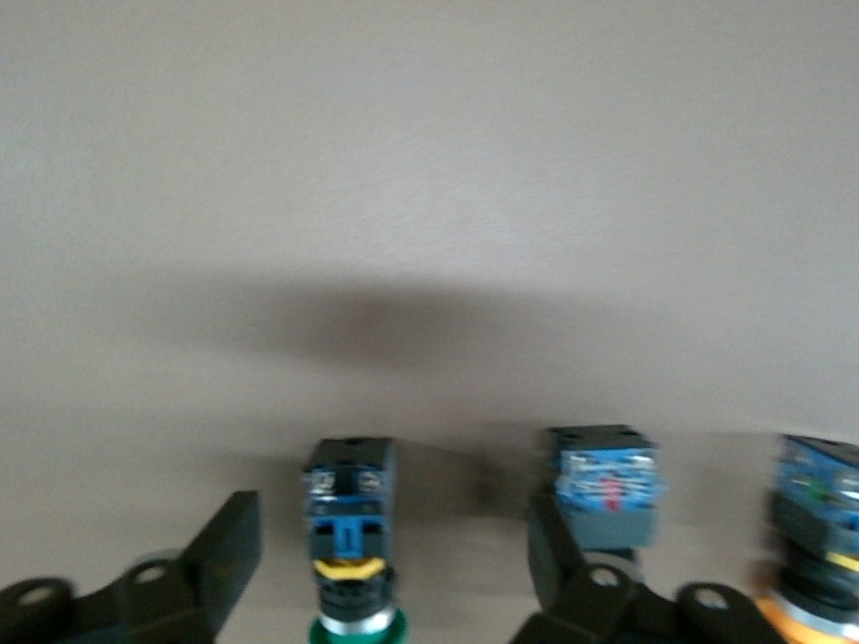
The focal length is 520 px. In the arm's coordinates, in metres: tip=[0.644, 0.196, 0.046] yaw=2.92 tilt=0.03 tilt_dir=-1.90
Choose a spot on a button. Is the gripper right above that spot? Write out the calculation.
Button: at (349, 537)
Going straight down, the gripper lands at: (405, 457)
Error right in the image ≈ -0.019 m
Error up in the image ≈ -0.018 m
Image right, in the arm's axes = (cos(yaw), sin(yaw)) = (cos(2.92), sin(2.92)) = (-0.976, 0.220)
Image up, in the arm's axes = (-sin(yaw), cos(yaw)) = (-0.220, -0.976)
Move = error right × image right + error up × image up = -0.019 × (-0.976, 0.220) + (-0.018) × (-0.220, -0.976) = (0.023, 0.013) m
New position = tip + move = (0.644, 0.196) + (0.023, 0.013) = (0.667, 0.209) m
Length of the move = √(0.023² + 0.013²) = 0.026 m
Lined up (within 0.02 m)? 0.026 ≥ 0.02, so no
